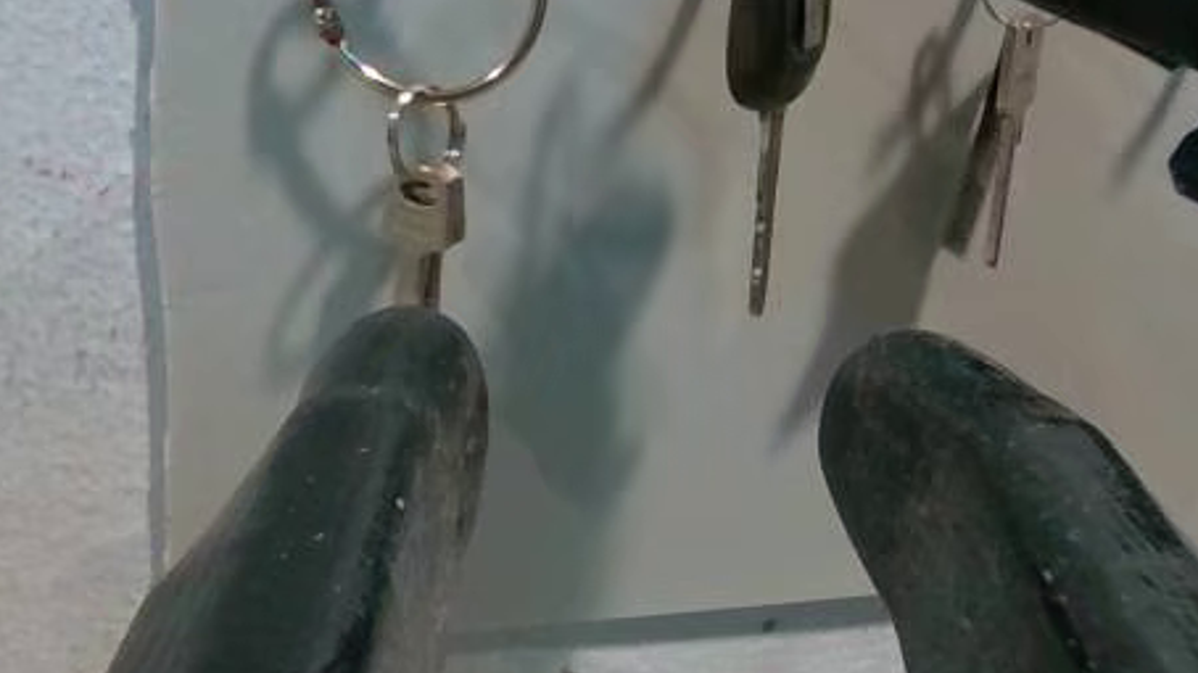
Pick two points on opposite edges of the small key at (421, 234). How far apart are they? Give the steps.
True size ≈ 1.4 cm
Edges: (386, 234), (463, 234)
Apparent size = 463 - 386 = 77 px
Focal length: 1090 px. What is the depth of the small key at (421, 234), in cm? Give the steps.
Depth = focal length · true size / apparent size = 1090 · 1.4 / 77 = 19.8 cm
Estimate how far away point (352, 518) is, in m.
0.07
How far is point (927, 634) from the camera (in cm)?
8.2
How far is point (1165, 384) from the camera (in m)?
0.27
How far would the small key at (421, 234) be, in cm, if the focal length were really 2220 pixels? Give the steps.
Depth = focal length · true size / apparent size = 2220 · 1.4 / 77 = 40.4 cm
